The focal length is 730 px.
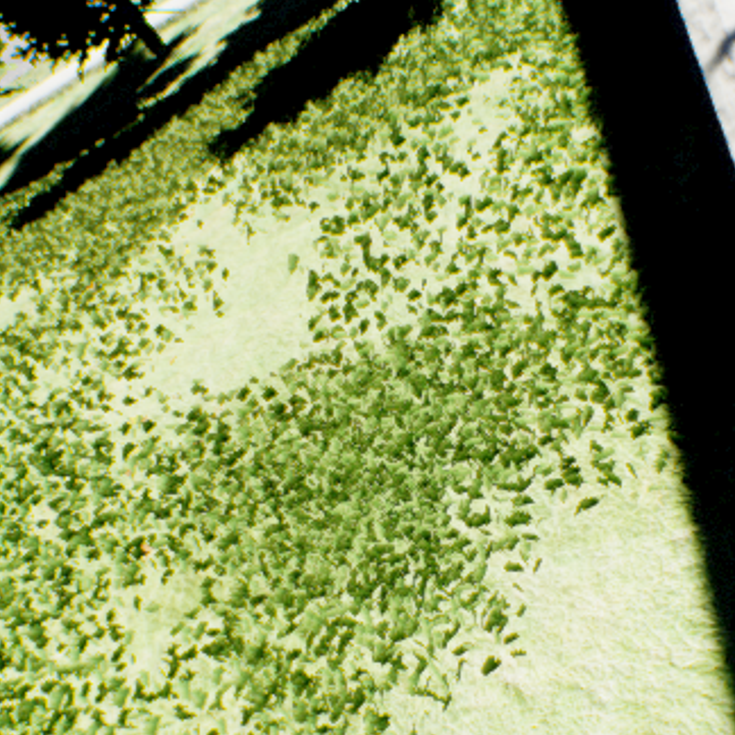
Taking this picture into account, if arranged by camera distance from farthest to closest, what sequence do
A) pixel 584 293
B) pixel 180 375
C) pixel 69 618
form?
pixel 180 375
pixel 69 618
pixel 584 293

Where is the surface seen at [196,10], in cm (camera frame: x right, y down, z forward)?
(-376, -784, 1815)

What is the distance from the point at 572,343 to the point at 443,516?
48.5 inches

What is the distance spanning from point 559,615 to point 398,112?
5762mm

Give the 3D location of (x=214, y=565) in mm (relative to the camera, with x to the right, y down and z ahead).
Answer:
(-957, 1274, 4523)

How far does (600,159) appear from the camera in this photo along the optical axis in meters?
5.20

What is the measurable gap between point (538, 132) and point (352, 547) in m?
3.65

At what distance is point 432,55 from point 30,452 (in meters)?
5.70

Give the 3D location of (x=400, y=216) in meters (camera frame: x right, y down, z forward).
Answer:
(0.29, -1.16, 6.08)

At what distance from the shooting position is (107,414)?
6.57 m

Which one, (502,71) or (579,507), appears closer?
(579,507)

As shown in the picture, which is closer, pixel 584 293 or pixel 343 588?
pixel 343 588

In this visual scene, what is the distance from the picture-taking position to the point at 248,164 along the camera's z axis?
29.2ft

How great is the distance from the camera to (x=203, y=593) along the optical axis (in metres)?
4.37

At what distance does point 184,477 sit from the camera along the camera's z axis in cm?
527

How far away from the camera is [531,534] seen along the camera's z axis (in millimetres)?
3416

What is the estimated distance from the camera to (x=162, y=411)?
6.12m

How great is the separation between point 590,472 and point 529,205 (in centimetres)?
237

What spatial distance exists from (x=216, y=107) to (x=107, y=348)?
5.50 meters

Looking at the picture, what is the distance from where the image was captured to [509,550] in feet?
11.3

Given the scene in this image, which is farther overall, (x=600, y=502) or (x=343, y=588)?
(x=343, y=588)

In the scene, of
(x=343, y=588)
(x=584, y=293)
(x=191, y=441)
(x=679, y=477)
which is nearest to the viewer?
(x=679, y=477)

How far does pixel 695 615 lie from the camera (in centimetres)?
281
